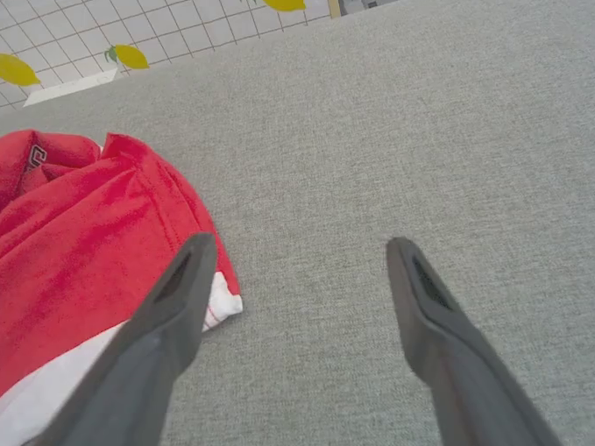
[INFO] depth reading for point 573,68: 25.1 centimeters
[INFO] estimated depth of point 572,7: 29.2 centimeters
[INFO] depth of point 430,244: 19.8 centimeters
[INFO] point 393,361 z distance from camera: 17.2 centimeters
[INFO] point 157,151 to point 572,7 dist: 30.0 centimeters
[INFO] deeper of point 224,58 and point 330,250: Point 224,58
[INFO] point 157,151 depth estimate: 28.6 centimeters
